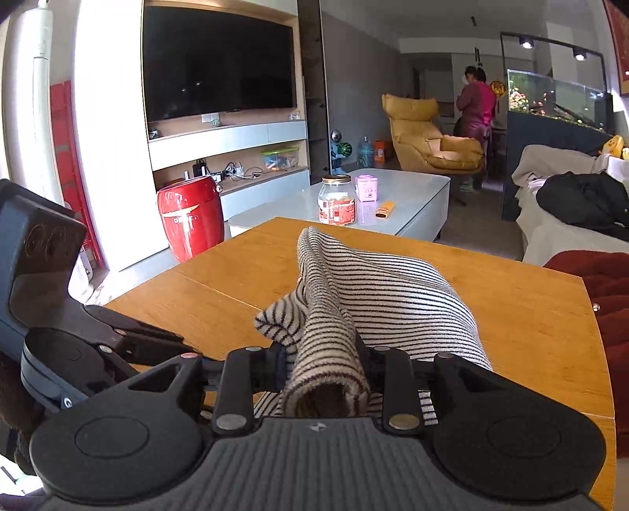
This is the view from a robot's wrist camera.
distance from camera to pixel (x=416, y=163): 206.7 centimetres
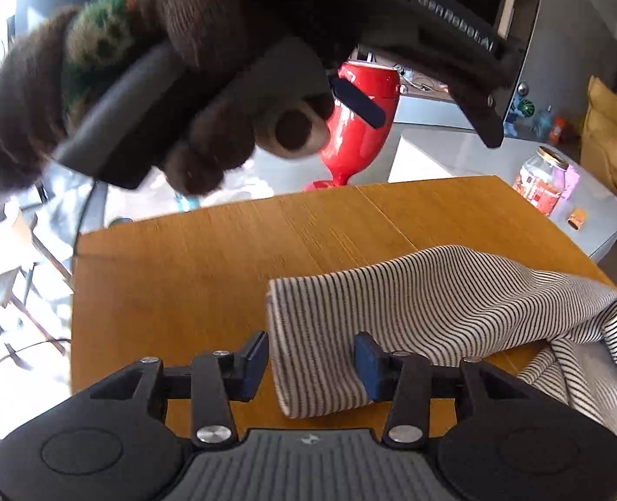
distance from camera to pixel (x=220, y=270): 21.5 centimetres
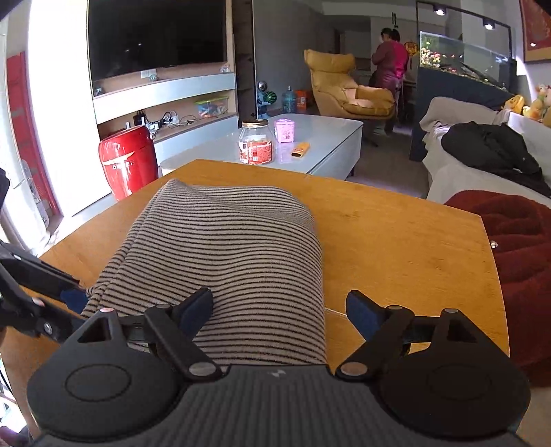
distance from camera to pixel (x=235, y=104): 257.5 centimetres
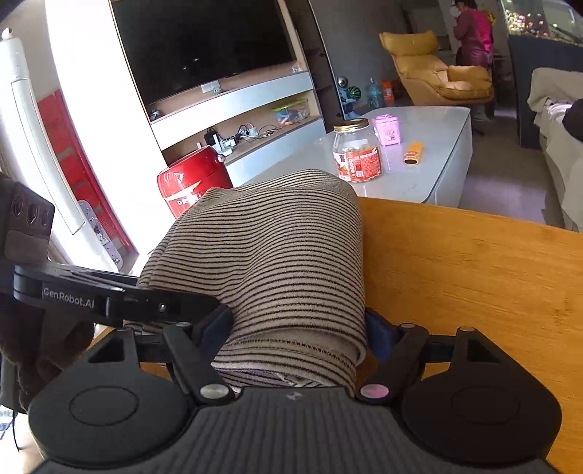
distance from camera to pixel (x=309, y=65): 229.6 centimetres
